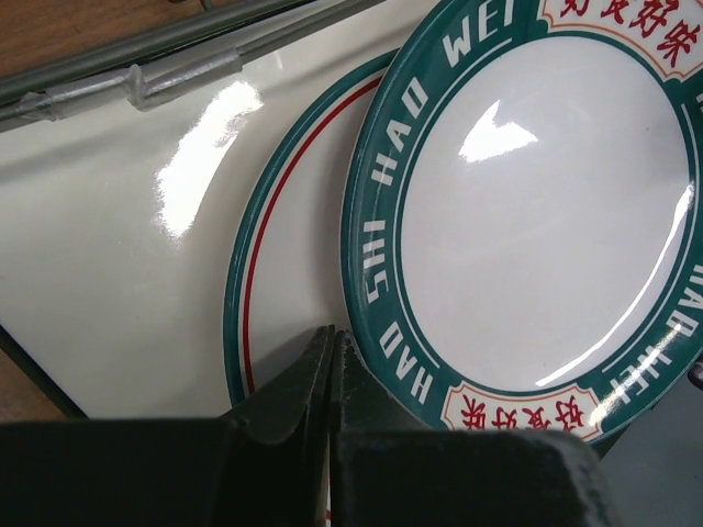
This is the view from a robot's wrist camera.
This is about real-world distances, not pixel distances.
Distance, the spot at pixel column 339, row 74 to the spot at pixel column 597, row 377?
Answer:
Approx. 178mm.
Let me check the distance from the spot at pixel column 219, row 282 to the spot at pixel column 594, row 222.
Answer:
Approx. 165mm.
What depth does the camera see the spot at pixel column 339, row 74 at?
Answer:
Approx. 139mm.
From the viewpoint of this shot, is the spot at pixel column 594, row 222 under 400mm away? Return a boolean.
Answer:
True
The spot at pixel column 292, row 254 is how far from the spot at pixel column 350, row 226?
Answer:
Approx. 20mm.
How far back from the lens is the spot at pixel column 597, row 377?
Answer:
Approx. 203mm.
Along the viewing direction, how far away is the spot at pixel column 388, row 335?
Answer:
Approx. 153mm.
